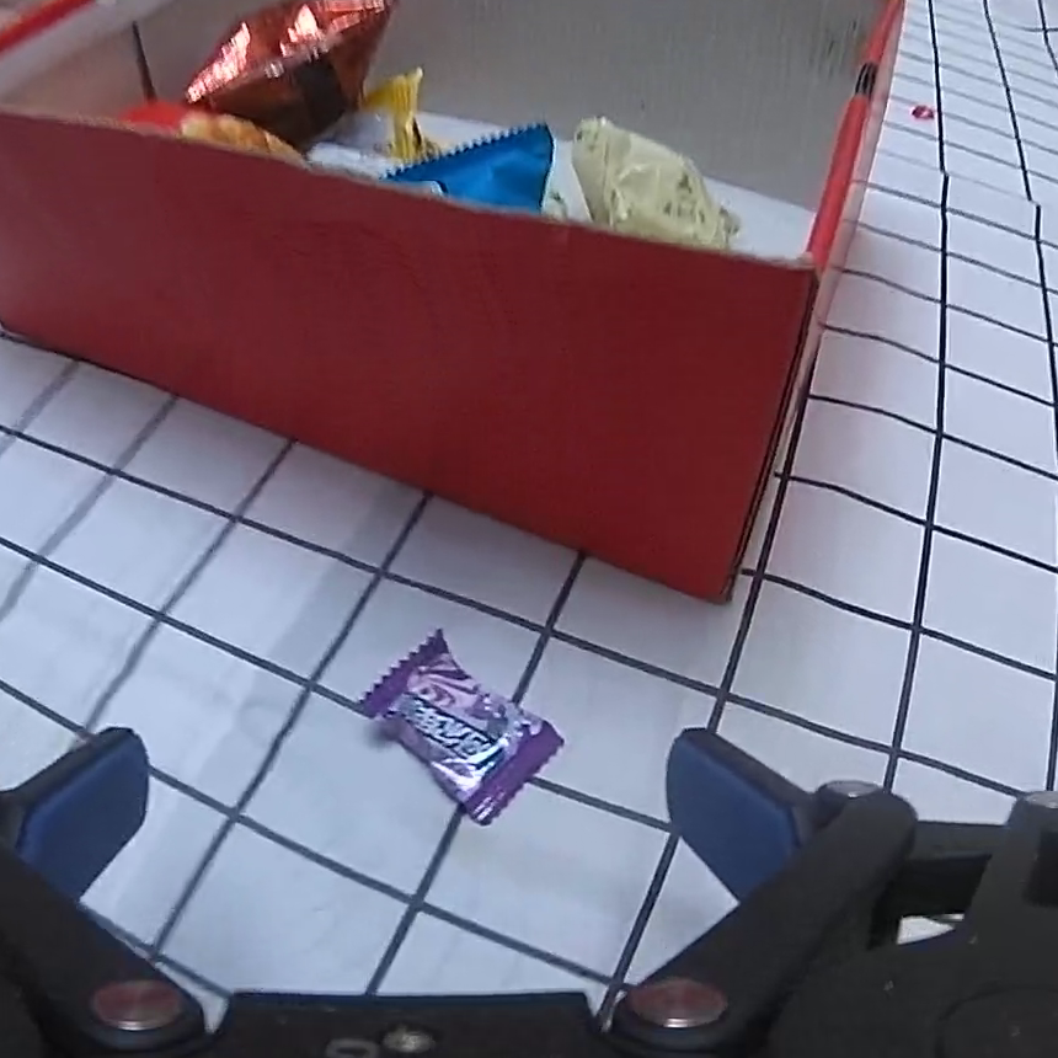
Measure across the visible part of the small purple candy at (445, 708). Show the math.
True size ≈ 4.1 cm
Edge pixels: (399, 662), (523, 786)
Size in pixels = √((523 − 399)² + (786 − 662)²) = 175 px
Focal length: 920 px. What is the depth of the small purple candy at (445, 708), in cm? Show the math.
Depth = focal length × true size / size in pixels = 920 × 4.1 / 175 = 21.6 cm
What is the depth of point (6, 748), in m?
0.218
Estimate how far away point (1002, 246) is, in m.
0.321
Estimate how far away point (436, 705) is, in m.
0.207
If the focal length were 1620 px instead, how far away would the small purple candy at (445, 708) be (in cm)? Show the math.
Depth = focal length × true size / size in pixels = 1620 × 4.1 / 175 = 38.0 cm
